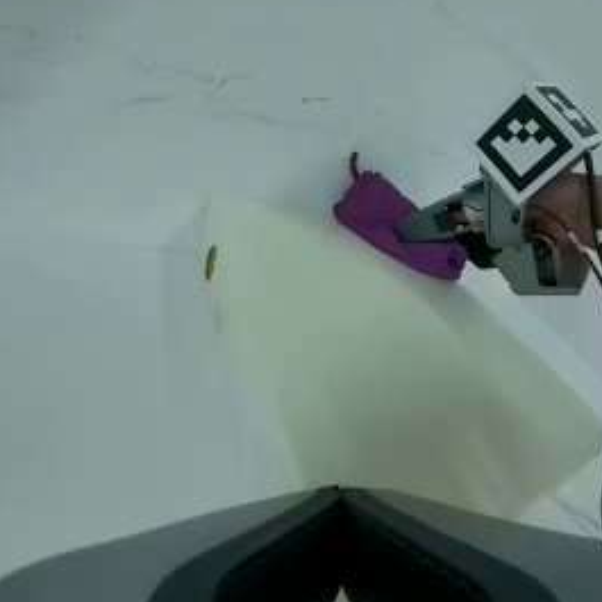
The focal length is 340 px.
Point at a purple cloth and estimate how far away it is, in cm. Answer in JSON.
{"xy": [385, 219], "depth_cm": 35.5}
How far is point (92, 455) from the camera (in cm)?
15.3
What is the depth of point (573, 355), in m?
0.49
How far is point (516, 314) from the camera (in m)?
0.54
